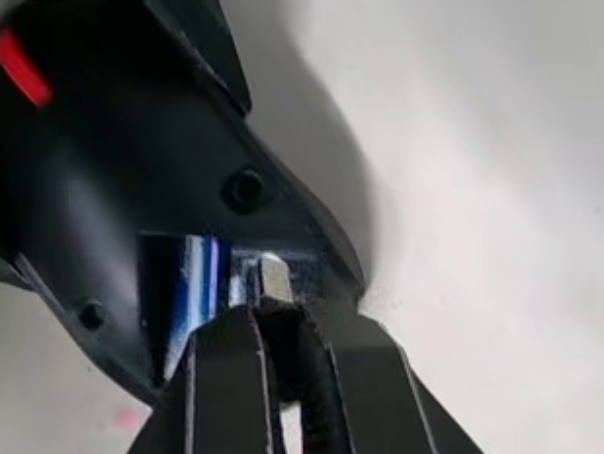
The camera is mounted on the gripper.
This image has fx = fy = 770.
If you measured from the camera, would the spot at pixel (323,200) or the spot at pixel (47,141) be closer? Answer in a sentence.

Comparing the spot at pixel (323,200) with the spot at pixel (47,141), the nearer to the camera is the spot at pixel (47,141).

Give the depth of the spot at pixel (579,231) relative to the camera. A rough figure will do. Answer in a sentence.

Relative to the camera, the spot at pixel (579,231) sits at a depth of 0.17 m.

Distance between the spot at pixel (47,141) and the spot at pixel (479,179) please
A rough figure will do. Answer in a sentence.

The 3D distance between the spot at pixel (47,141) and the spot at pixel (479,179) comes to 0.09 m.

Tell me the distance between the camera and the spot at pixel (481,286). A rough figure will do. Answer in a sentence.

From the lens, the spot at pixel (481,286) is about 0.18 m away.

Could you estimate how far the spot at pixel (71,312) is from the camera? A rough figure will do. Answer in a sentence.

The picture puts the spot at pixel (71,312) at a depth of 0.16 m.

